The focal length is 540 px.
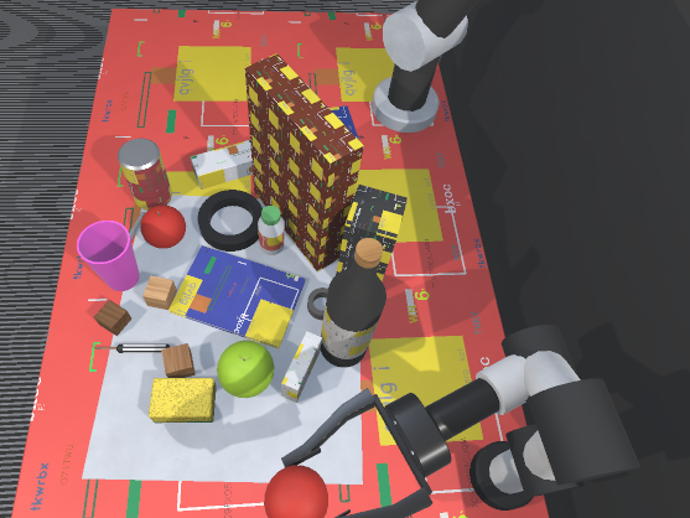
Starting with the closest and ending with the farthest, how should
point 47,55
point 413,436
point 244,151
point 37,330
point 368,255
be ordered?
1. point 413,436
2. point 368,255
3. point 244,151
4. point 37,330
5. point 47,55

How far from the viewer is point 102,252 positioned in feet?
2.761

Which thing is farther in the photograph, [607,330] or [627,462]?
[607,330]

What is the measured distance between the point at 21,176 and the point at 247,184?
1.099m

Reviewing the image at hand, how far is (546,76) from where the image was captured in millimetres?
883

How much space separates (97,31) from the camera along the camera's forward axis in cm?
203.5

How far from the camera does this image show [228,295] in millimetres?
873

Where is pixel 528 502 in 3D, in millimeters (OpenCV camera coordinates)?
(247, 329, 748)

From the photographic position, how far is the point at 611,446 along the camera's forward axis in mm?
440

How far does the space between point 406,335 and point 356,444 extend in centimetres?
19.0

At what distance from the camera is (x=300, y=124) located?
69.3 centimetres

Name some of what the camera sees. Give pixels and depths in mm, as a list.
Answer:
- cube (113, 317): 810 mm
- book (238, 296): 874 mm
- box (372, 222): 763 mm

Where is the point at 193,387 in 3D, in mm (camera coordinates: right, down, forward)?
(-215, 183, 769)

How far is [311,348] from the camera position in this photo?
0.782 m

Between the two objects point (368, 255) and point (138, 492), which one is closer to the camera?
point (368, 255)

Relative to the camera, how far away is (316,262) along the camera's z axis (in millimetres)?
897

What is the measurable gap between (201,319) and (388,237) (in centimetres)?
32.6

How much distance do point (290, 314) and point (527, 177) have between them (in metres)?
0.477
